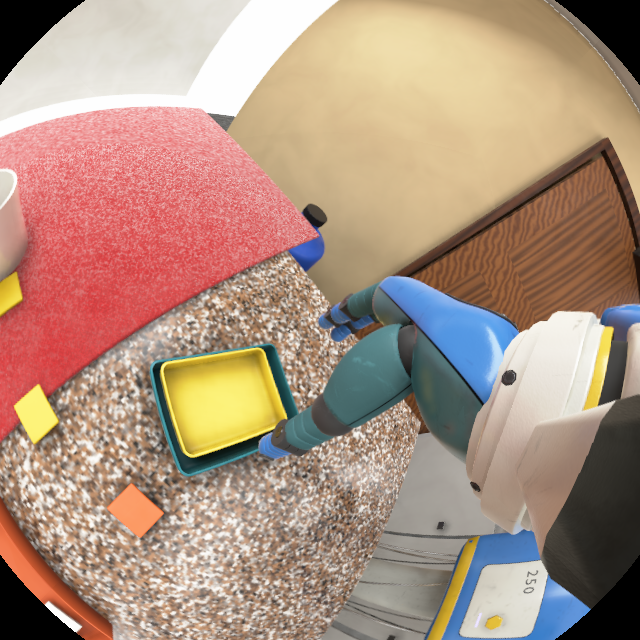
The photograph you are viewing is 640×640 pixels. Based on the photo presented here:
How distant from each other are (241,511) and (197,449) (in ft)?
0.303

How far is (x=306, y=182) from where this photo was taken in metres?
1.316

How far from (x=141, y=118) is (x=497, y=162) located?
141.0 cm

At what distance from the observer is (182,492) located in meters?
0.176

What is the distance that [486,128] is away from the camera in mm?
696

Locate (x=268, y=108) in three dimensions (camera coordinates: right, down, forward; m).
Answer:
(-0.342, -1.406, 1.125)

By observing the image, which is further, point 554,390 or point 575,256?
point 575,256

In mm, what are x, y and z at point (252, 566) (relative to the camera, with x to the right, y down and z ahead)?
(-80, 293, 167)

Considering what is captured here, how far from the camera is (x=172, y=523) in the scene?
149 mm

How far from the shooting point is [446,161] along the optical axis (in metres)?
0.900

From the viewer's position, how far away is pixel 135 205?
25.6 cm

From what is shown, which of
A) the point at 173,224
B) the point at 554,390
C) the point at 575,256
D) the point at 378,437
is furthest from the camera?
the point at 575,256

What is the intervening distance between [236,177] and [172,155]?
0.502 ft

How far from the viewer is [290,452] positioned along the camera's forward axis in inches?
4.52

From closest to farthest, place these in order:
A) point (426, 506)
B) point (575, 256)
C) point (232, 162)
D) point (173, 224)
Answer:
1. point (173, 224)
2. point (232, 162)
3. point (575, 256)
4. point (426, 506)

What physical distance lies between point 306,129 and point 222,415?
1.538m

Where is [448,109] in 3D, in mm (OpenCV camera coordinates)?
(640, -1049, 737)

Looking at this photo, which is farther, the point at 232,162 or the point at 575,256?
the point at 575,256

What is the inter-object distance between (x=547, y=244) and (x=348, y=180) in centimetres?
113.6

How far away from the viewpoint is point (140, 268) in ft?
0.781

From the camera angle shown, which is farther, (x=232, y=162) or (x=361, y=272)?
(x=361, y=272)

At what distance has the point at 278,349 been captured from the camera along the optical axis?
34.3 centimetres

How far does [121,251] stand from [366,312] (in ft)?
1.005
